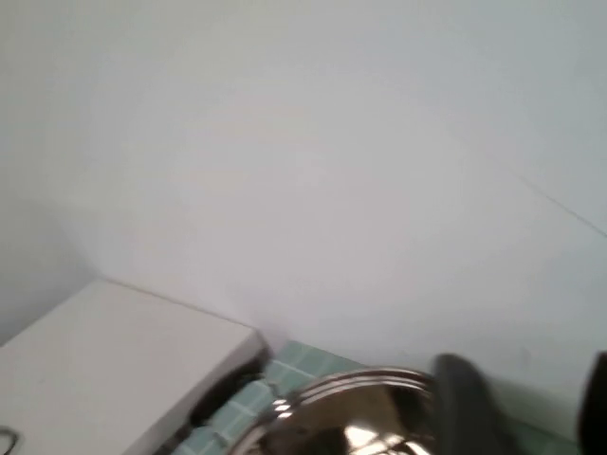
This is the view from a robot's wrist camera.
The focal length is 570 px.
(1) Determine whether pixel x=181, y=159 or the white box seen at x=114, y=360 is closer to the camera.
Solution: Pixel x=181, y=159.
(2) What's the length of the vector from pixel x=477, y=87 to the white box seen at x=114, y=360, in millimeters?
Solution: Approximately 736 mm.
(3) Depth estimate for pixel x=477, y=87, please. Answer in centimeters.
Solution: Approximately 37.4 cm.
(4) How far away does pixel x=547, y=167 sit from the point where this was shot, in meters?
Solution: Approximately 0.377 m.
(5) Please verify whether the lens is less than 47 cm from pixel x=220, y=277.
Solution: No.
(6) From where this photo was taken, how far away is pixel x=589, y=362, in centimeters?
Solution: Approximately 45.7 cm.
